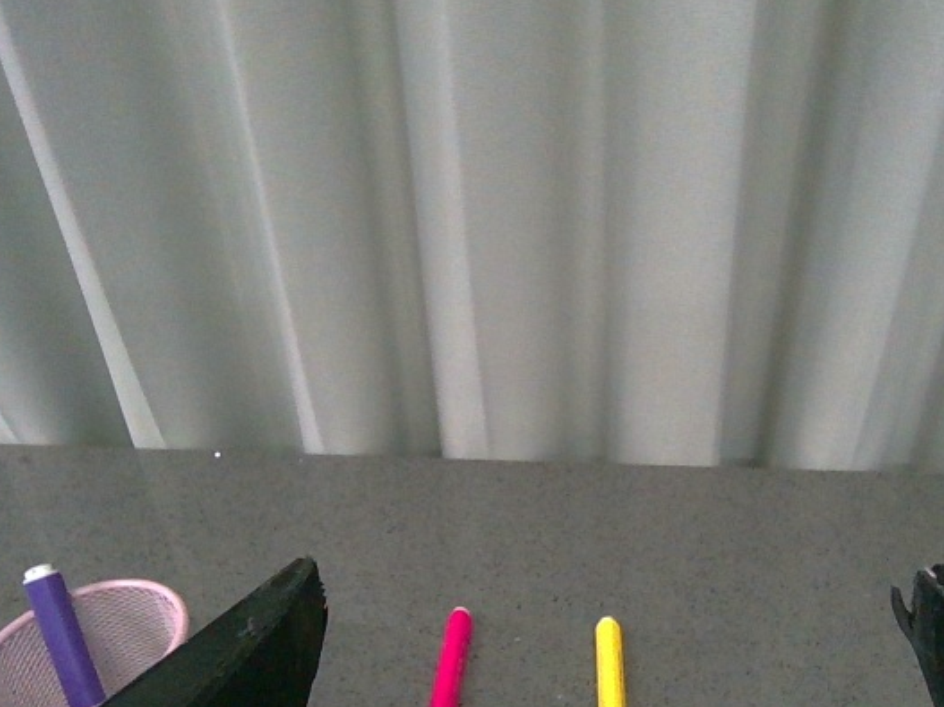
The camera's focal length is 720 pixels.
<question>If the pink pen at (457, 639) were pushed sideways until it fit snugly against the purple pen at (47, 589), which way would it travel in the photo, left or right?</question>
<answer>Left</answer>
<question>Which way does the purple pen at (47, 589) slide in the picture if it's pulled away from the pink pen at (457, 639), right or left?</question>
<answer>Left</answer>
